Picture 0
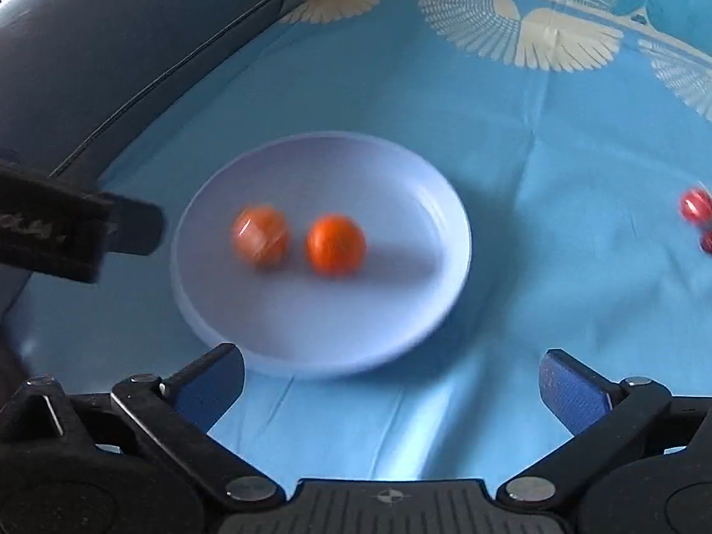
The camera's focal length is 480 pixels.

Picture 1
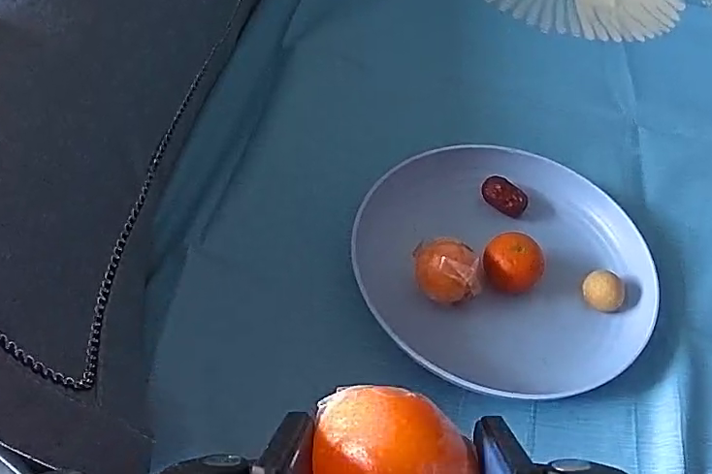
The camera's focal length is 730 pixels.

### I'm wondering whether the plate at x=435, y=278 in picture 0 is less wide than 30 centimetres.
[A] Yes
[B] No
A

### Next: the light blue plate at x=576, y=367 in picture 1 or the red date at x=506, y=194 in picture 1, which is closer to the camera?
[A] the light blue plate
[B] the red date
A

